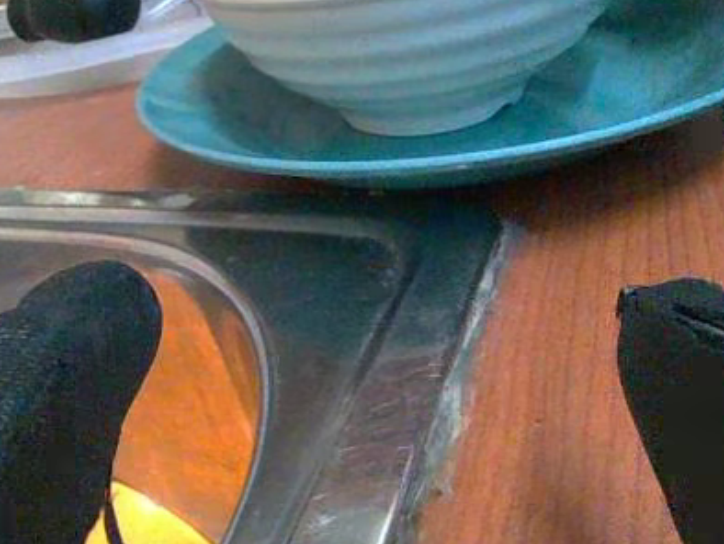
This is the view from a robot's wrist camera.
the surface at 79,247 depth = 26.4cm.
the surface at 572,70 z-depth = 28.2cm.
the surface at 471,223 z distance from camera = 21.6cm.
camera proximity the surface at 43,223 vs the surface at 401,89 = The surface at 401,89.
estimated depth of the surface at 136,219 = 26.0cm.
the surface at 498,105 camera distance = 25.6cm.
